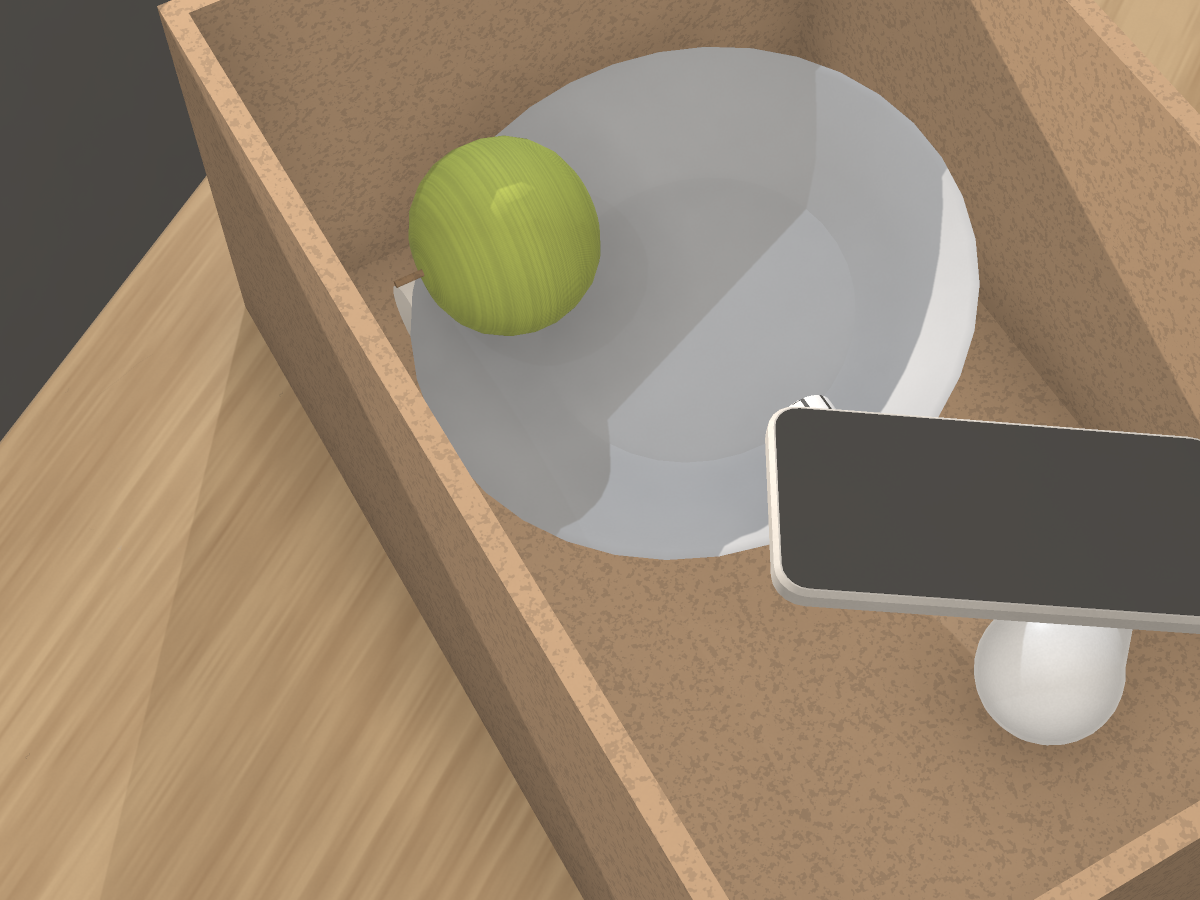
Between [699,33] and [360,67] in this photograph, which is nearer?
[360,67]

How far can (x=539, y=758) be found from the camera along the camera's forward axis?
0.582m

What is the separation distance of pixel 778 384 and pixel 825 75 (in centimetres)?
11.3

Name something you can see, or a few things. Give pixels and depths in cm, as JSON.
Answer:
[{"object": "plate", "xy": [710, 299], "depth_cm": 66.4}]

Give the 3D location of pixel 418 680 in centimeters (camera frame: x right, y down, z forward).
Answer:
(-6.4, 8.2, 67.2)

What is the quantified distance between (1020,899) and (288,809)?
0.248 metres

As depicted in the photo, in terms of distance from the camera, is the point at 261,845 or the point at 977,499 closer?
the point at 977,499

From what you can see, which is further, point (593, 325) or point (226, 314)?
point (226, 314)

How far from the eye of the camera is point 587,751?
501 millimetres

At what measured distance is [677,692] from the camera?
66.6 cm

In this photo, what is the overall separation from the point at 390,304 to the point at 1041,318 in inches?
9.87

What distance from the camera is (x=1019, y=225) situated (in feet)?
2.277

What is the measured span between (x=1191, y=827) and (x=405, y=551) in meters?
0.284

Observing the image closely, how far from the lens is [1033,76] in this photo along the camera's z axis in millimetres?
641

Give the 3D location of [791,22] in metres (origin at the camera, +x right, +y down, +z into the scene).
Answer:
(0.078, -0.175, 0.777)

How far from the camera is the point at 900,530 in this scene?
1.834 ft

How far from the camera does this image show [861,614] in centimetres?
68.1

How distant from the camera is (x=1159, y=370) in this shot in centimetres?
65.2
